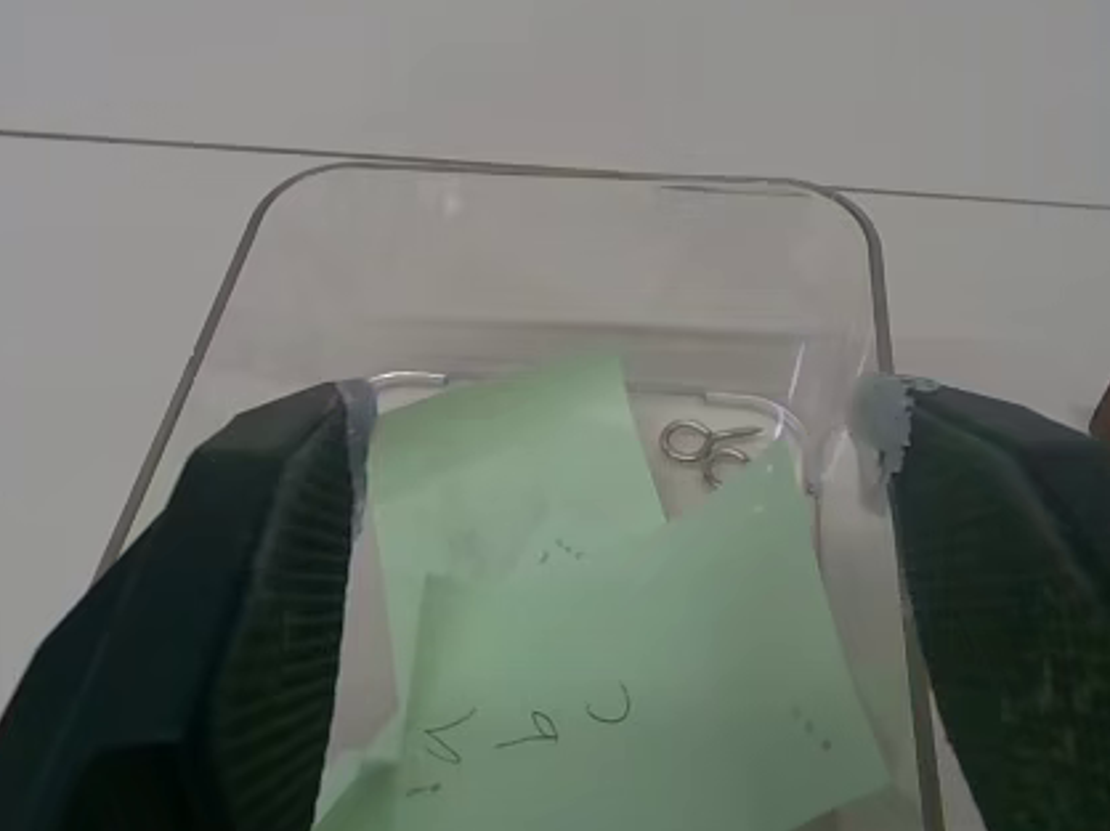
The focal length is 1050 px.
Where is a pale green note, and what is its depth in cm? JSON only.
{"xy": [630, 712], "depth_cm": 16.7}
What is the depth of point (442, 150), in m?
0.272
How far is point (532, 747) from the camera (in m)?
0.163
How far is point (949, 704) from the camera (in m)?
0.086
